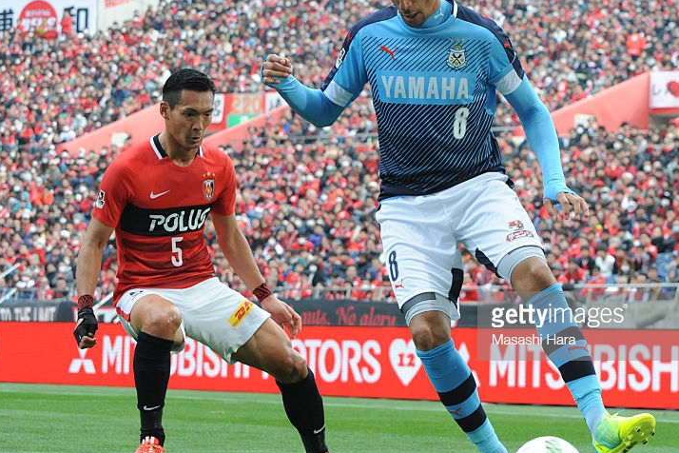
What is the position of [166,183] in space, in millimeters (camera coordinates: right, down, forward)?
(-985, -247, 15048)

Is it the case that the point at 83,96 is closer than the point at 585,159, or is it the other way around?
the point at 585,159

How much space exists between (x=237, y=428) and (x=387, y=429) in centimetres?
145

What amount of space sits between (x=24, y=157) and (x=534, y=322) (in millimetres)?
55092

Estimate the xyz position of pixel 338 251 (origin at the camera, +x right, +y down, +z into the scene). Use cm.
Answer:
(-3, 46, 4848)

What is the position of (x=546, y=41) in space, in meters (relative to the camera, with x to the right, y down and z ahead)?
(5.34, -4.77, 67.91)

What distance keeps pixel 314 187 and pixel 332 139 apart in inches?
196

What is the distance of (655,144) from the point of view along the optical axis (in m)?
48.9

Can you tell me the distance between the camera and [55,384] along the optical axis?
137 ft

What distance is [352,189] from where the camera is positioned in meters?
53.5

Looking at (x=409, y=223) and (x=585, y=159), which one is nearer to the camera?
(x=409, y=223)

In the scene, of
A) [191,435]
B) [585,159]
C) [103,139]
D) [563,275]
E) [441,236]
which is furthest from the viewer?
[103,139]

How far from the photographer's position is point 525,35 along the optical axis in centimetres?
6916

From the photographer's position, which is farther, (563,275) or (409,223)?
(563,275)

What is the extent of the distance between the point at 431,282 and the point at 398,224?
40 cm

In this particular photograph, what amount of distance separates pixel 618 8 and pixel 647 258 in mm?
28741

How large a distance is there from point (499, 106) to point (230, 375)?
78.0 feet

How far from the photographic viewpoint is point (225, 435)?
22056 mm

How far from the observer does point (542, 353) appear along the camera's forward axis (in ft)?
108

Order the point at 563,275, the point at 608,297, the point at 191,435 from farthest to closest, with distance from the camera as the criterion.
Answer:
the point at 563,275
the point at 608,297
the point at 191,435

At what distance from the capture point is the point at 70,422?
79.9ft

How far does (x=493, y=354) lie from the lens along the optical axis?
3379 centimetres

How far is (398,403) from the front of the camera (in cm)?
3428
